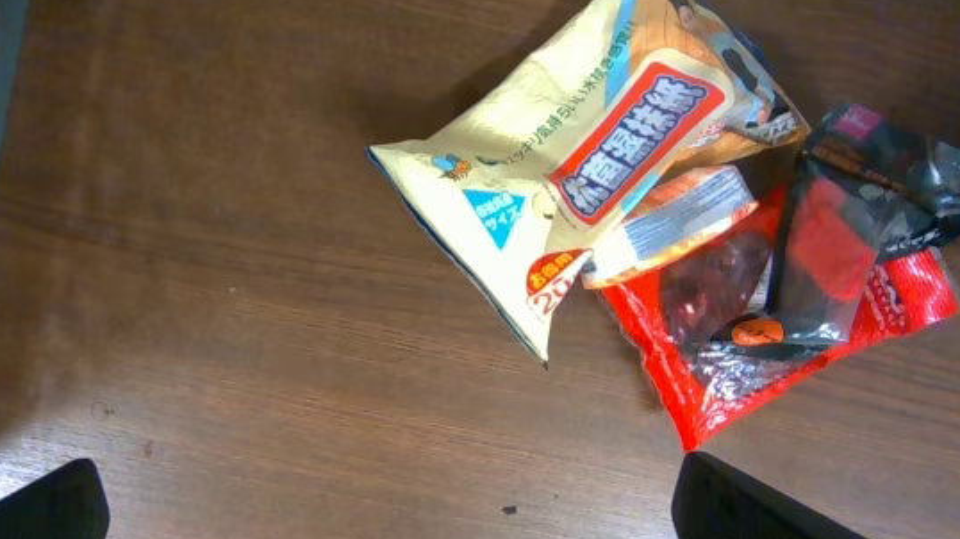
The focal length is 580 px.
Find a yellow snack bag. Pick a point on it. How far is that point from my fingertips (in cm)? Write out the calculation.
Where the fingertips would meet: at (388, 489), depth ≈ 9.5 cm
Yellow snack bag: at (645, 95), depth ≈ 28.0 cm
Forward = object depth - fingertip depth = 28.0 - 9.5 = 18.5 cm
Right of the fingertips ≈ 12.3 cm
Down from the fingertips ≈ -12.6 cm
Distance = √(forward² + right² + down²) = √(18.5² + 12.3² + (-12.6)²) = 25.5 cm
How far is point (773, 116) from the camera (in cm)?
28.2
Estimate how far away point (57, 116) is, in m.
0.33
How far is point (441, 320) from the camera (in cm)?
33.4
